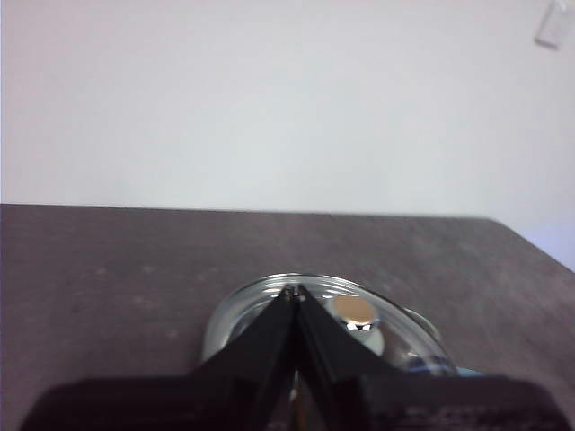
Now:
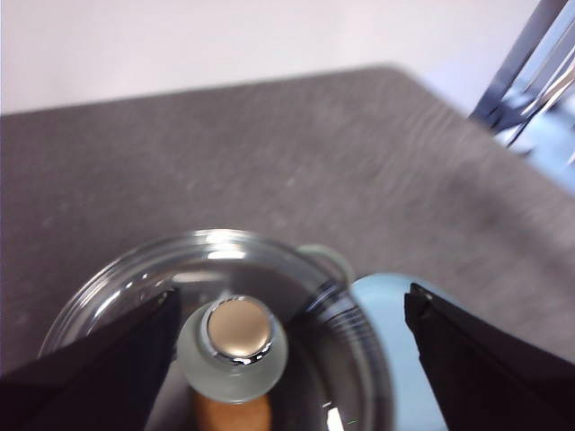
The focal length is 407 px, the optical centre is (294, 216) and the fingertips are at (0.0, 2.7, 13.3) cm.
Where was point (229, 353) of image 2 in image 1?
[346, 322]
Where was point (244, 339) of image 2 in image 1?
[357, 317]
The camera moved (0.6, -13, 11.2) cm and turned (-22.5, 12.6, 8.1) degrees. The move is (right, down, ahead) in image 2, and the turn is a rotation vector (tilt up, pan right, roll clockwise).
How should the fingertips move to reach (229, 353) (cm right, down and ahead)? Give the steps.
In image 1: (346, 322)
Lens distortion: small
Corrected for the turn = (346, 322) rotated by (22.5, -12.6, -8.1) degrees = (258, 157)
Shift in y = 157 - 353 = -196 px
Pixels from centre = 157 - 216 = -59 px
Depth = (focal length * move down - pixels from centre * move ahead) / shift = (407 * (-13) - (-59) * 11.2) / (-196) = (-5291 - (-660.8)) / (-196) = -4630.2 / (-196) = 23.6 cm
Right of the camera = (x - centre x) * depth / focal length = (229 - 294) * 23.6 / 407 = -3.8 cm
Down from the camera = (y - centre y) * depth / focal length = (353 - 216) * 23.6 / 407 = 7.9 cm
Offset = (right, down, depth) - fingertips = (-3.8, 7.9, 23.6) - (0.0, 2.7, 13.3) = (-3.8, 5.2, 10.3) cm
Between the fingers? no
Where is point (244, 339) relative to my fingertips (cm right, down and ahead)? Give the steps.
In image 1: (357, 317)
Lens distortion: small
Corrected for the turn = (357, 317) rotated by (22.5, -12.6, -8.1) degrees = (268, 151)
Shift in y = 151 - 339 = -188 px
Pixels from centre = 151 - 216 = -65 px
Depth = (focal length * move down - pixels from centre * move ahead) / shift = (407 * (-13) - (-65) * 11.2) / (-188) = (-5291 - (-728)) / (-188) = -4563 / (-188) = 24.3 cm
Right of the camera = (x - centre x) * depth / focal length = (244 - 294) * 24.3 / 407 = -3.0 cm
Down from the camera = (y - centre y) * depth / focal length = (339 - 216) * 24.3 / 407 = 7.3 cm
Offset = (right, down, depth) - fingertips = (-3.0, 7.3, 24.3) - (0.0, 2.7, 13.3) = (-3.0, 4.6, 11.0) cm
Between the fingers? no
